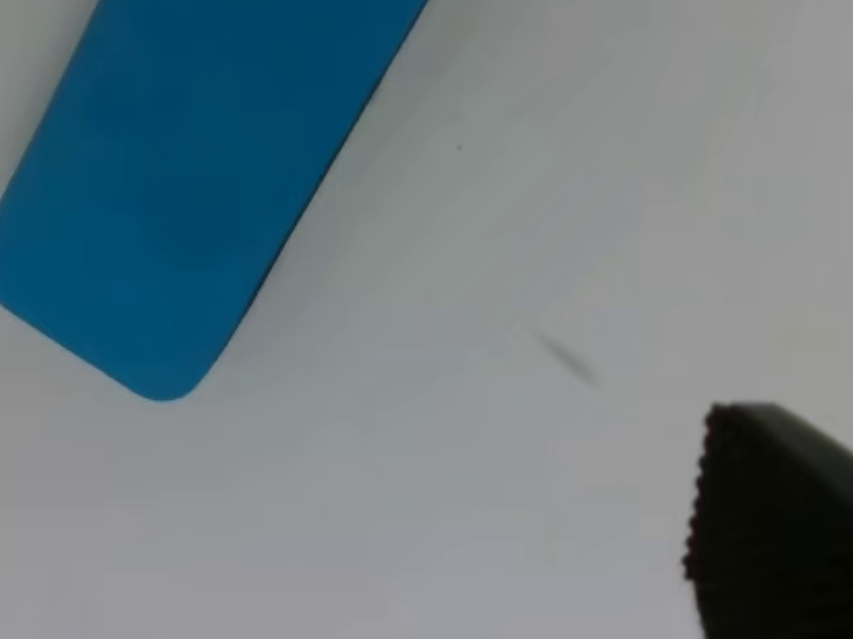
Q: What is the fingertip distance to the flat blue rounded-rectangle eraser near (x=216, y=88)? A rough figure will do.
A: 0.11 m
